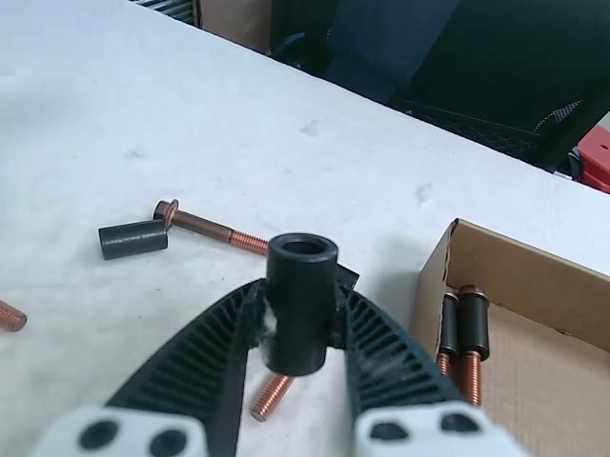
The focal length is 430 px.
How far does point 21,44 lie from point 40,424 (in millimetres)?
344

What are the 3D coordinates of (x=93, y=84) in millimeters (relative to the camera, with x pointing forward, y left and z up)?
(349, 178, 117)

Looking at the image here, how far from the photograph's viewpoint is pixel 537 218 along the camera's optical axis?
36.1 centimetres

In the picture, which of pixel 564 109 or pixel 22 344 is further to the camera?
pixel 564 109

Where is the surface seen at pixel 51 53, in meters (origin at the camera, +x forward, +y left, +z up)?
(0.369, 0.224, 0.150)

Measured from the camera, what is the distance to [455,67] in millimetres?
600

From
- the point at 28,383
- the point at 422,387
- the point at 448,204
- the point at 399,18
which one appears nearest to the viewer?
the point at 422,387

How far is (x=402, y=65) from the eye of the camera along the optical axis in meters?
0.552

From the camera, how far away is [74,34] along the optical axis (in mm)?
402

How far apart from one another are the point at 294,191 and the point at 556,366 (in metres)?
0.197

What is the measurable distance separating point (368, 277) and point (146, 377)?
0.632ft

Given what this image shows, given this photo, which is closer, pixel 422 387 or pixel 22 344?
pixel 422 387

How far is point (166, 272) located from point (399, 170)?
209 millimetres

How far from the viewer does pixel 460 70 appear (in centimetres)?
60.5

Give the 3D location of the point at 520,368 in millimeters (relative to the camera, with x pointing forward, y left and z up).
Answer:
(245, -118, -80)

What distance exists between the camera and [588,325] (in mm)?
262

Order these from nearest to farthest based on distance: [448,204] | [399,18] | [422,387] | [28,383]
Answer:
[422,387], [28,383], [448,204], [399,18]

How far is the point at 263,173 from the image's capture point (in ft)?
1.039

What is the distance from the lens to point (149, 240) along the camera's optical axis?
0.241 metres

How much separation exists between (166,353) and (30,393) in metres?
0.127

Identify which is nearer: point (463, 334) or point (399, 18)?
point (463, 334)

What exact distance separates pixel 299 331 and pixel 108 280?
14.8 centimetres

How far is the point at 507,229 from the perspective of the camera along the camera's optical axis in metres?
0.340
